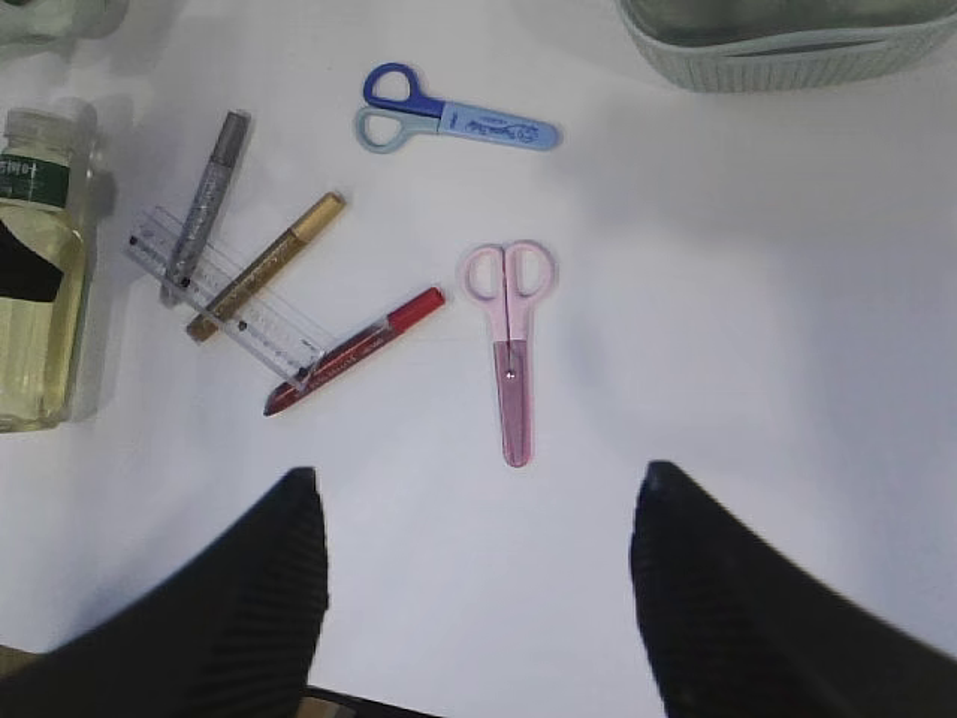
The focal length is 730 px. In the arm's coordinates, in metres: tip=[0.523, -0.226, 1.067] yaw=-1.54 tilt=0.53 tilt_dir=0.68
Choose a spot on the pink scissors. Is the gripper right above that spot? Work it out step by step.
Pink scissors: at (510, 305)
Going straight down, the gripper lands at: (641, 371)
Gap right in the image ≈ -0.071 m
Gap up in the image ≈ 0.034 m
Image right, in the arm's axes = (cos(yaw), sin(yaw)) = (cos(-1.54), sin(-1.54)) = (0.031, -1.000)
Image up, in the arm's axes = (-sin(yaw), cos(yaw)) = (1.000, 0.031)
Move = gap right × image right + gap up × image up = -0.071 × (0.031, -1.000) + 0.034 × (1.000, 0.031) = (0.032, 0.072) m
New position = tip + move = (0.523, -0.226) + (0.032, 0.072) = (0.555, -0.154) m
Distance to move = √(0.032² + 0.072²) = 0.079 m
Lined up (within 0.02 m)? 0.079 ≥ 0.02, so no
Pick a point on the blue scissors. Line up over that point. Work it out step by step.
Blue scissors: at (420, 112)
Going straight down, the gripper lands at: (641, 371)
Gap right in the image ≈ -0.127 m
Gap up in the image ≈ 0.148 m
Image right, in the arm's axes = (cos(yaw), sin(yaw)) = (cos(-1.54), sin(-1.54)) = (0.031, -1.000)
Image up, in the arm's axes = (-sin(yaw), cos(yaw)) = (1.000, 0.031)
Move = gap right × image right + gap up × image up = -0.127 × (0.031, -1.000) + 0.148 × (1.000, 0.031) = (0.144, 0.132) m
New position = tip + move = (0.523, -0.226) + (0.144, 0.132) = (0.667, -0.094) m
Distance to move = √(0.144² + 0.132²) = 0.195 m
Already lined up (within 0.02 m)? 0.195 ≥ 0.02, so no
